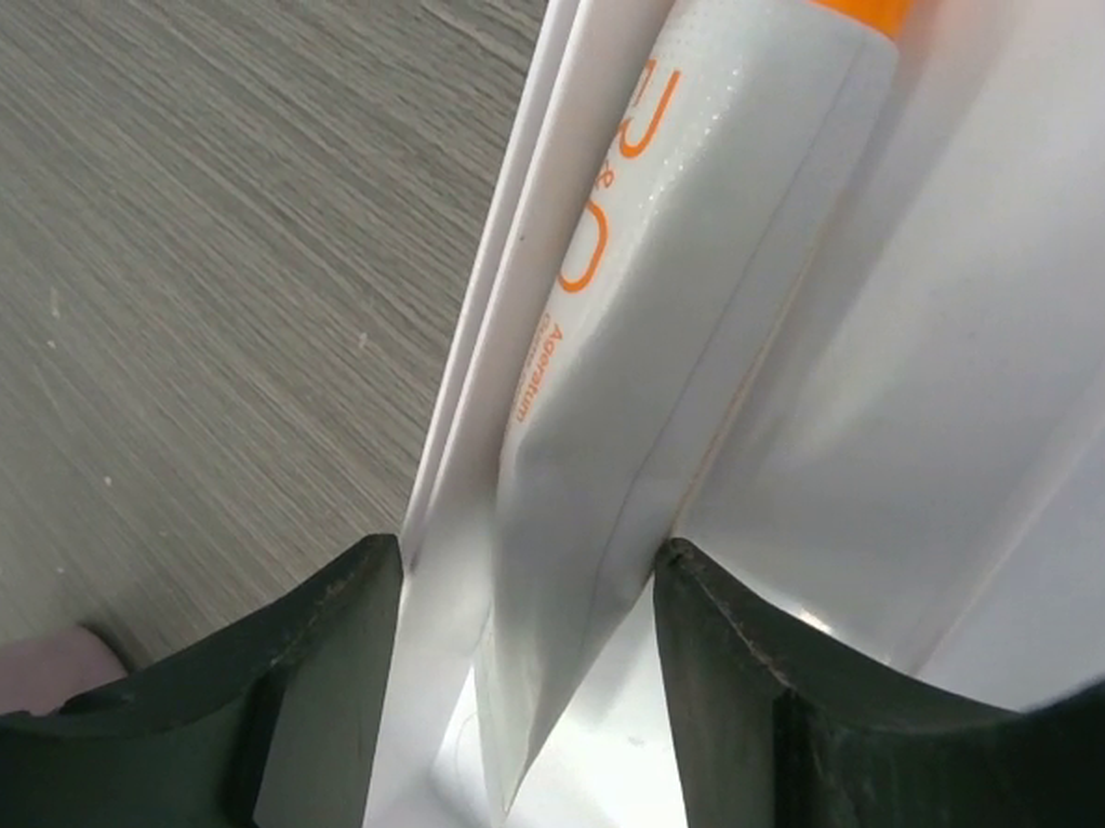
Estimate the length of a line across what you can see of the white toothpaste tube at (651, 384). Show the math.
Physical size ≈ 3.4 cm
Edge pixels: (536, 329), (724, 420)
Size in pixels = √((724 − 536)² + (420 − 329)²) = 209 px
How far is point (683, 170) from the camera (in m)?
0.11
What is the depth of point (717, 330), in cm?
12.2
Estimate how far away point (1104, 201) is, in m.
0.11
